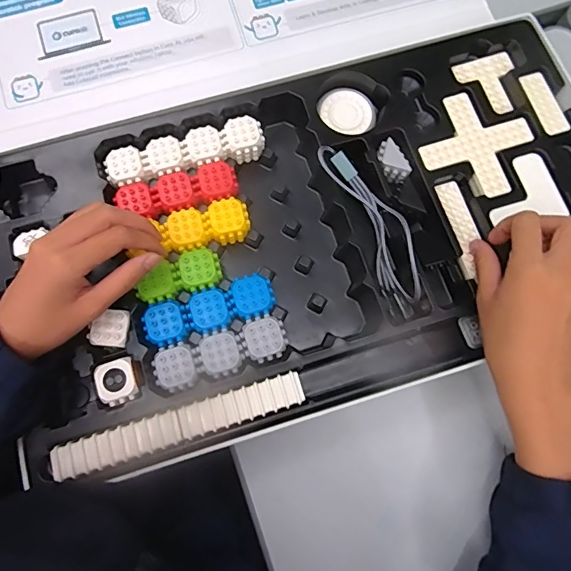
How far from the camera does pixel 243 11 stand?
45.3 cm

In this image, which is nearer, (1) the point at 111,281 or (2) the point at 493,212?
(1) the point at 111,281

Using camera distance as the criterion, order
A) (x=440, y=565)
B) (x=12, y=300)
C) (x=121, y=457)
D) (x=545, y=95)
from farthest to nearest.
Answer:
(x=545, y=95)
(x=440, y=565)
(x=121, y=457)
(x=12, y=300)

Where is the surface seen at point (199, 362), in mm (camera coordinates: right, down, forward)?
(-71, 62, 353)

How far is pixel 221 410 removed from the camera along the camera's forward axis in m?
0.338

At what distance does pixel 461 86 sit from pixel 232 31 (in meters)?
0.242

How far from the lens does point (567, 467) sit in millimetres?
305

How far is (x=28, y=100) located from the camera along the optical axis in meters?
0.424

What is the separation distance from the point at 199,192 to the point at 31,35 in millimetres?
258

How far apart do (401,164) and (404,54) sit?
0.111 meters

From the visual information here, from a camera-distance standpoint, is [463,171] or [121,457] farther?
[463,171]

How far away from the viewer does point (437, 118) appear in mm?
402

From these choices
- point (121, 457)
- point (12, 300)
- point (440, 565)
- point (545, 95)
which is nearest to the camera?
point (12, 300)

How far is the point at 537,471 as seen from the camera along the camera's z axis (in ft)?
0.999

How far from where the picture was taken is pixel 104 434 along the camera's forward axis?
1.071 ft

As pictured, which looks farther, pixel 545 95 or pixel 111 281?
pixel 545 95

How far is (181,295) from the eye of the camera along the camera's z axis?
37.7cm

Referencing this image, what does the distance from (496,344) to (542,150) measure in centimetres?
19.6

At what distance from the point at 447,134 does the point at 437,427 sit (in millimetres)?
263

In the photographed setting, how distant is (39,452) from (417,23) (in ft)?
1.798

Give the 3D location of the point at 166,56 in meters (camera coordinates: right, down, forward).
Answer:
(-0.126, -0.242, 0.440)

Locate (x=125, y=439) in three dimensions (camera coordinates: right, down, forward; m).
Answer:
(-0.122, 0.117, 0.328)

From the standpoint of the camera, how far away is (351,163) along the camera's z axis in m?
0.389
